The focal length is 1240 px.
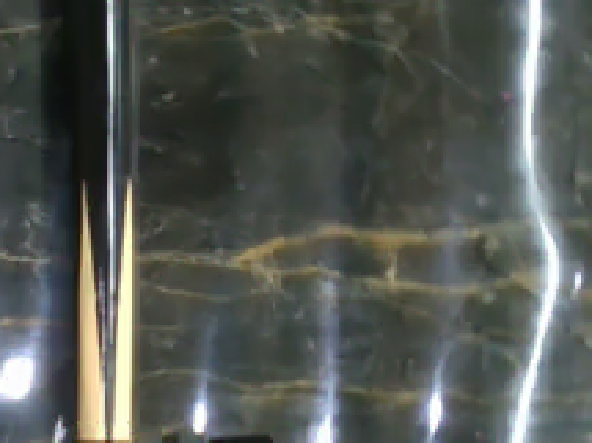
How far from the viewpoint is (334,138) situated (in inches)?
13.94

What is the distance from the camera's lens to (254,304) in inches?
14.32

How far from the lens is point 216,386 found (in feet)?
1.208

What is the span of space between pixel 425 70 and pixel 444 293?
6.5 centimetres

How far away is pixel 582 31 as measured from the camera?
0.352m

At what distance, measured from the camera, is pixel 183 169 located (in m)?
0.354

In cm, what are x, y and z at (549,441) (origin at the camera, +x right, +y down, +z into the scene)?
(7.3, 6.3, 37.8)

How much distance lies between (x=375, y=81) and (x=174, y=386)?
0.349 ft

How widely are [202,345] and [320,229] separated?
0.048 meters

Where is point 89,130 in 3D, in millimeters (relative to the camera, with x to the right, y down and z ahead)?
(-58, -25, 343)

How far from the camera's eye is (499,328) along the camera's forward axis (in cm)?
36.9

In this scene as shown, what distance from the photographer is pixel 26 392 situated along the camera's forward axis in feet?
1.195

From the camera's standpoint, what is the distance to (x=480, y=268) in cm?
36.5

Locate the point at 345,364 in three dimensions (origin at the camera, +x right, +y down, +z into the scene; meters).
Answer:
(0.014, 0.041, 0.369)

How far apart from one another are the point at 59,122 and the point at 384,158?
9.3 centimetres

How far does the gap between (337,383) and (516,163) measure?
0.269 feet

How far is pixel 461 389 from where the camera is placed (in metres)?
0.372
